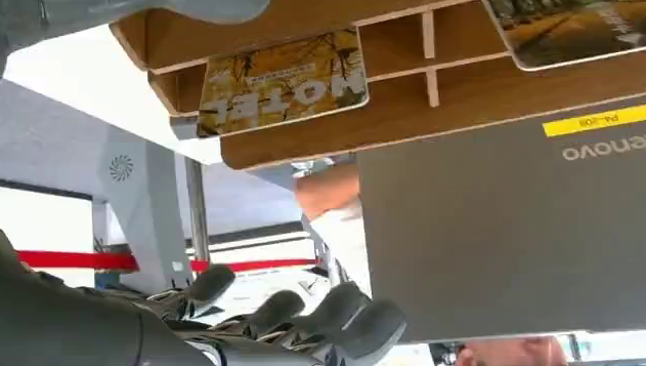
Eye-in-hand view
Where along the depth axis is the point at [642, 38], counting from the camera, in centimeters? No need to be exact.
approx. 12 cm
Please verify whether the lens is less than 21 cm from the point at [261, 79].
yes
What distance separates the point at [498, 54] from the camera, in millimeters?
approx. 156 mm
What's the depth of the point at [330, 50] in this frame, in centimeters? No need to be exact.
approx. 14 cm
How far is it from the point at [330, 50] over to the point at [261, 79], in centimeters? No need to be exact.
approx. 2 cm
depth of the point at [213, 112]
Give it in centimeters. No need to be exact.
approx. 13 cm
